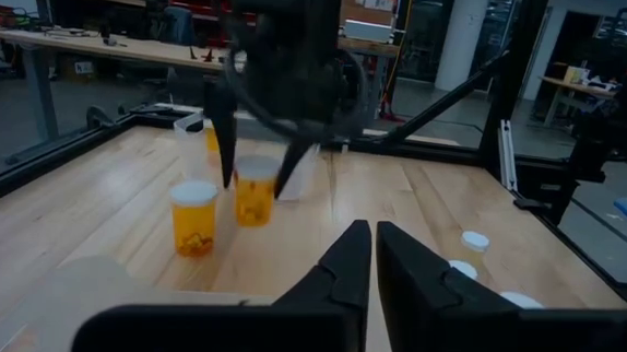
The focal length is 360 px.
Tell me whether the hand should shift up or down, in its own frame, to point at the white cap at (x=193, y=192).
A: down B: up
A
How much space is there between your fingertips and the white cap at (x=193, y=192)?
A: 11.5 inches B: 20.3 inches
A
